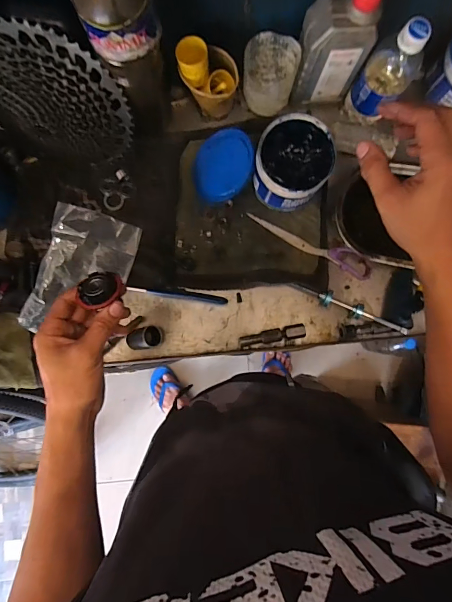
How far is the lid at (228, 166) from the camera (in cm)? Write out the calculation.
Endpoints: (223, 129), (223, 203)
Real size ≈ 10.7 cm
Apparent size = 203 − 129 = 74 px
Focal length ≈ 370 px
Distance from the camera = focal length × real size ÷ apparent size = 370 × 10.7 ÷ 74 = 53.5 cm
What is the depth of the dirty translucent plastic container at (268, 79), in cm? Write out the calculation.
Endpoints: (271, 31), (271, 116)
Real size ≈ 12.0 cm
Apparent size = 116 − 31 = 85 px
Distance from the camera = focal length × real size ÷ apparent size = 370 × 12.0 ÷ 85 = 52.2 cm
